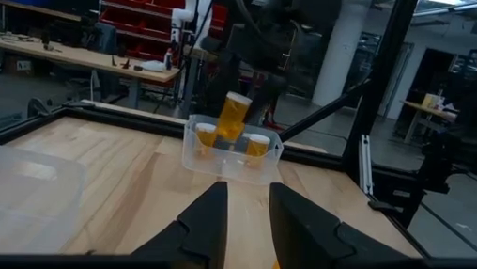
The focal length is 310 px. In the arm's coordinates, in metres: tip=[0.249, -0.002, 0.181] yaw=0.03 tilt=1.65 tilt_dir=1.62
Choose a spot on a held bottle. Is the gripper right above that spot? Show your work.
Held bottle: at (234, 115)
Going straight down, the gripper lands: below the picture
Error right in the picture ≈ 0.011 m
Error up in the picture ≈ 0.389 m
Picture right, in the arm's axes = (cos(yaw), sin(yaw)) = (cos(0.03), sin(0.03)) = (1.000, 0.030)
Picture up, in the arm's axes = (-sin(yaw), cos(yaw)) = (-0.030, 1.000)
Move = error right × picture right + error up × picture up = 0.011 × (1.000, 0.030) + 0.389 × (-0.030, 1.000) = (-0.001, 0.389) m
Target = tip + move = (0.249, -0.002) + (-0.001, 0.389) = (0.248, 0.387) m
Distance to move = √((-0.001)² + 0.389²) = 0.389 m
Lined up (within 0.02 m)? 0.389 ≥ 0.02, so no
